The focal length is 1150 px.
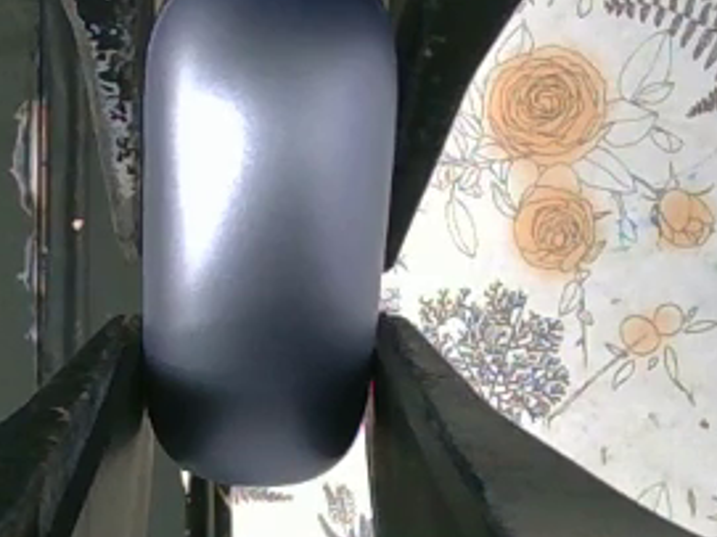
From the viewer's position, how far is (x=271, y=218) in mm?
118

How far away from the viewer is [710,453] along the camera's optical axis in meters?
0.36

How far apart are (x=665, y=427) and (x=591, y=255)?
0.06 meters

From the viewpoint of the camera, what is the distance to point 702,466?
1.185 feet

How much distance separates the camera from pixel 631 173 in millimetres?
373

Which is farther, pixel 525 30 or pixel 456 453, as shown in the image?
pixel 525 30

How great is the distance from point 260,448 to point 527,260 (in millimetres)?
262

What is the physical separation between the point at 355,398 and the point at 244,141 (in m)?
0.03

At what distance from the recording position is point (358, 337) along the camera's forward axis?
0.413 feet

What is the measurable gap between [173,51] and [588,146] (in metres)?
0.28

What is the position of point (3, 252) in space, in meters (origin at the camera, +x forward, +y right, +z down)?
(0.433, -0.137, -0.006)

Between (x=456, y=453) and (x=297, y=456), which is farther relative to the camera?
(x=297, y=456)

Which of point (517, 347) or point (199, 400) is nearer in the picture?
point (199, 400)

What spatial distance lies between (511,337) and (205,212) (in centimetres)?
27.1

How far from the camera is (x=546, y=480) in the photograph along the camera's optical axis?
93 mm

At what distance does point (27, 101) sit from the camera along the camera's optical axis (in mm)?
435

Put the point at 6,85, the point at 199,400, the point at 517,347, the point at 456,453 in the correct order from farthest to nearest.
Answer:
the point at 6,85 > the point at 517,347 > the point at 199,400 > the point at 456,453

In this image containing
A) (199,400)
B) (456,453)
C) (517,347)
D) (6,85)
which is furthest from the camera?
(6,85)

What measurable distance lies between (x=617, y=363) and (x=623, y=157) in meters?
0.07

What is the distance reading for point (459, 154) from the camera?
15.33 inches

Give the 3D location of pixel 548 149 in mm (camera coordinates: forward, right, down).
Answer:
(381, 62, -40)

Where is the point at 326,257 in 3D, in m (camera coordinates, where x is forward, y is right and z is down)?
(0.120, -0.004, -0.001)

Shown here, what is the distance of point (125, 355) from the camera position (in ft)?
0.42
